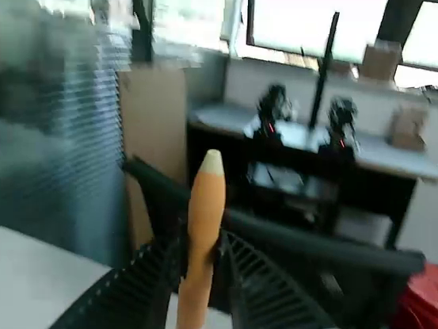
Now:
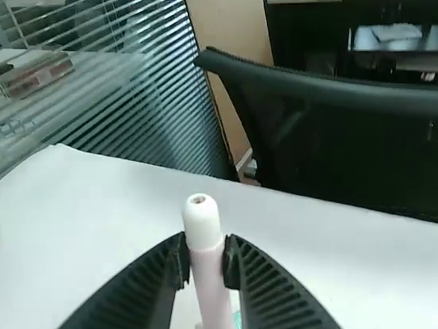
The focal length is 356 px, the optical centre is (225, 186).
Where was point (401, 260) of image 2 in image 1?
out of view
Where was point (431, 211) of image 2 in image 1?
hidden
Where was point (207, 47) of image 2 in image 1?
[133, 155]
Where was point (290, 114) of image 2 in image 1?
hidden
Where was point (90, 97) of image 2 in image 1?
[1, 165]
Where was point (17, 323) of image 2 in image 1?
out of view
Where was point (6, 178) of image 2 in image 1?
out of view
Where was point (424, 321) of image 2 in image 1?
out of view
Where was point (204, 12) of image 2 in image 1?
[133, 118]
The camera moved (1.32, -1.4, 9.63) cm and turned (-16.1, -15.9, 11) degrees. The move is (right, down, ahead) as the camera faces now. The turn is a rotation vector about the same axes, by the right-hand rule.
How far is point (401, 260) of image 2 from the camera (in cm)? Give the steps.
In image 1: out of view, so can't triangulate
Depth: about 43.5 cm
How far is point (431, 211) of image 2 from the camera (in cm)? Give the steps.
In image 1: hidden, so can't triangulate
Depth: about 53.6 cm
